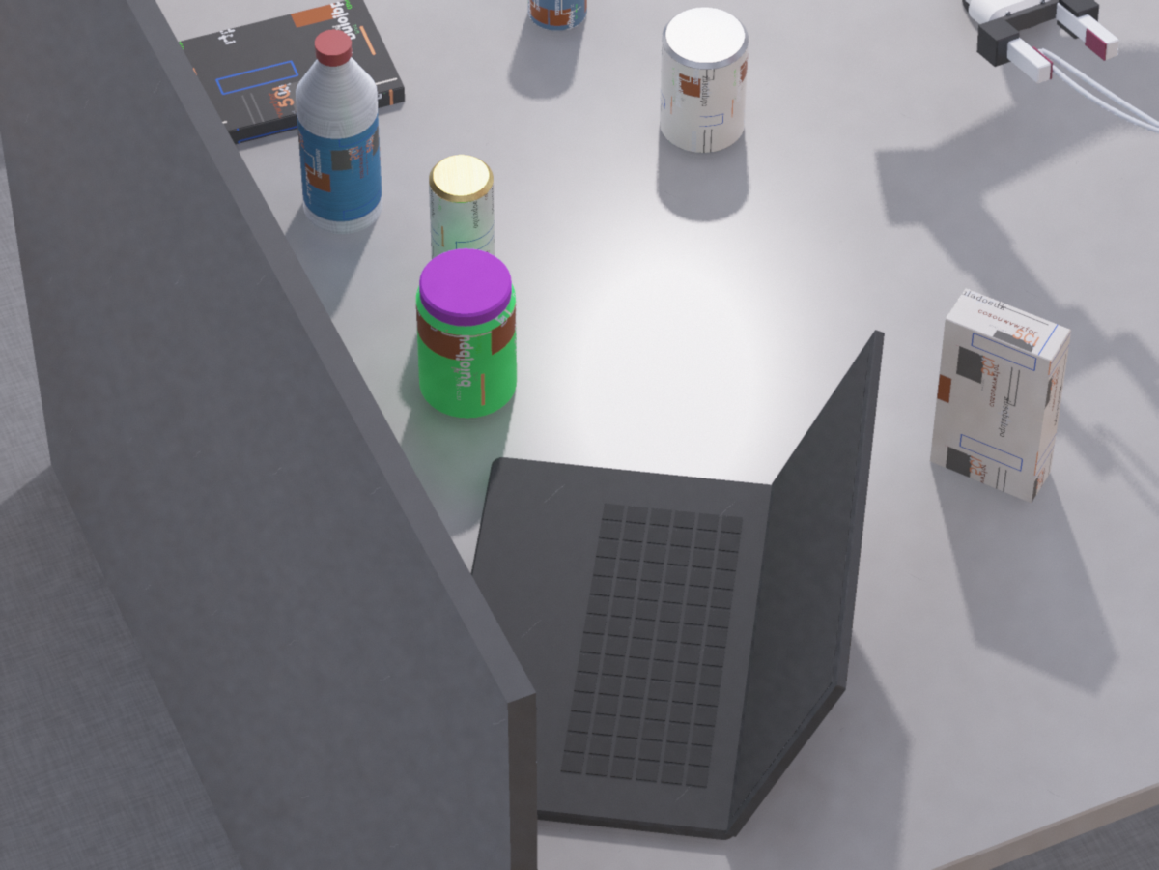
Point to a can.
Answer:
(703,80)

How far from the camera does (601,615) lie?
3128 millimetres

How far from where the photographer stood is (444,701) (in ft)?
8.998

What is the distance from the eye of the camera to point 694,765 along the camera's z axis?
303.6cm

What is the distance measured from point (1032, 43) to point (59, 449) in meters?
1.089

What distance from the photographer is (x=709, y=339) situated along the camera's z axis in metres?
3.330

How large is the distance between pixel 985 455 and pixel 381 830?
1.866 feet

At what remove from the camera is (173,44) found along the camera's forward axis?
296.1cm

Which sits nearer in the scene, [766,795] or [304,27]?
[766,795]

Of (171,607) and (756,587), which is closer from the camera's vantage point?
(756,587)

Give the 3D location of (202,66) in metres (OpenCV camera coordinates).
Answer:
(-0.330, -0.323, 3.510)

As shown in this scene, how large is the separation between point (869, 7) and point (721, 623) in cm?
71.9

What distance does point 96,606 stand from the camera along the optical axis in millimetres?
3975

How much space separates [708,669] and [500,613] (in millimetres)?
170

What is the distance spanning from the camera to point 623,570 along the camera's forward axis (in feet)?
10.353

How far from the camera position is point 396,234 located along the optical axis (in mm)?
3406

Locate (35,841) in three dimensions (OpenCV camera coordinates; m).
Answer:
(-0.515, 0.384, 3.794)

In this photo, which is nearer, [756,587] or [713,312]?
[756,587]
